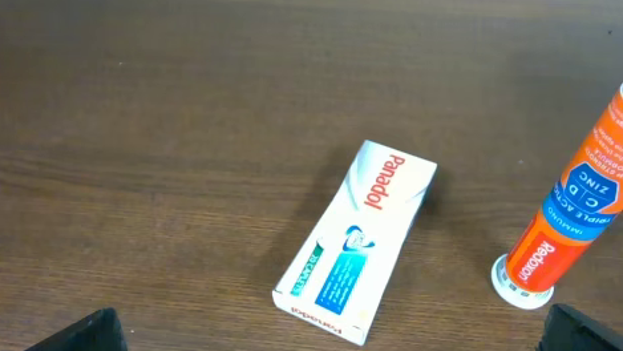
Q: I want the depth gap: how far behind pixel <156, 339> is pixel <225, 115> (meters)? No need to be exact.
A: 0.12
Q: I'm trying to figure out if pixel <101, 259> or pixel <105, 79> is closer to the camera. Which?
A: pixel <101, 259>
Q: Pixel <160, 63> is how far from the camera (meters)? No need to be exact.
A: 0.40
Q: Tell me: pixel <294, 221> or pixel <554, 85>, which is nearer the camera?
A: pixel <294, 221>
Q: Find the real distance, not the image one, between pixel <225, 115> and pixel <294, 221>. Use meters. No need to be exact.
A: 0.12
